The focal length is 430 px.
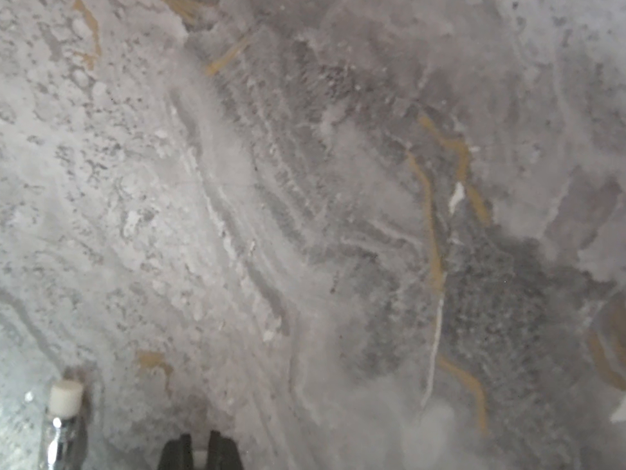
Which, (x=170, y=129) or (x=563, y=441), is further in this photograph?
(x=563, y=441)

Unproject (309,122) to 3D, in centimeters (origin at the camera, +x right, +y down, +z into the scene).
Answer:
(-0.2, -2.5, 10.4)

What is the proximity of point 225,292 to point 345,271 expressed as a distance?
0.029 metres

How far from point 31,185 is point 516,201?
11.4 centimetres

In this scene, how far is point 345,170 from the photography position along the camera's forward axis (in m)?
0.107

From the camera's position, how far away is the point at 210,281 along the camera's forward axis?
0.097 metres

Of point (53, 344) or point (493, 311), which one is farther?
point (493, 311)

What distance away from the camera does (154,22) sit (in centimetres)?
9.4

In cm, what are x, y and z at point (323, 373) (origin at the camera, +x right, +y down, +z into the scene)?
(0.1, 3.0, 10.5)

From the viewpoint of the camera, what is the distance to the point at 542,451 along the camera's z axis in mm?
120

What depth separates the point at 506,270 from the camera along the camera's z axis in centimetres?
11.7

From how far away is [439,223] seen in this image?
11.3 cm

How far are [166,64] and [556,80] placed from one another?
0.094 m

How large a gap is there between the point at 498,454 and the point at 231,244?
7.7 centimetres

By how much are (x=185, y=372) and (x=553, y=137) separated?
0.336ft

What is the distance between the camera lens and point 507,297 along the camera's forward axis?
118 mm

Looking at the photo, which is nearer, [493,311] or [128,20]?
[128,20]

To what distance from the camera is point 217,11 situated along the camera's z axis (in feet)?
0.322

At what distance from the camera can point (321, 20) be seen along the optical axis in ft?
0.345

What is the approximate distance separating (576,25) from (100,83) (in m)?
0.116

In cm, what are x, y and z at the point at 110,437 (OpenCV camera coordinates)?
(-4.6, 4.3, 9.1)
